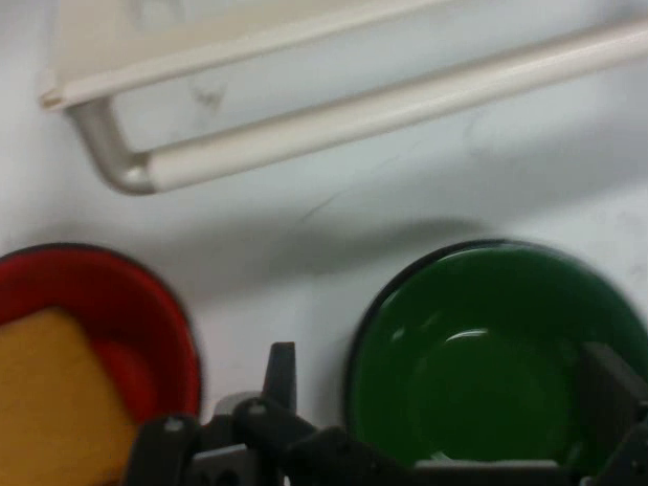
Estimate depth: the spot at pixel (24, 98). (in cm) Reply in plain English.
About 43.4 cm.

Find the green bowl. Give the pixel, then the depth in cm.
(495, 357), 37.3 cm

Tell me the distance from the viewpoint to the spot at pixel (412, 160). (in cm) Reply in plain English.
Estimated at 41.2 cm.

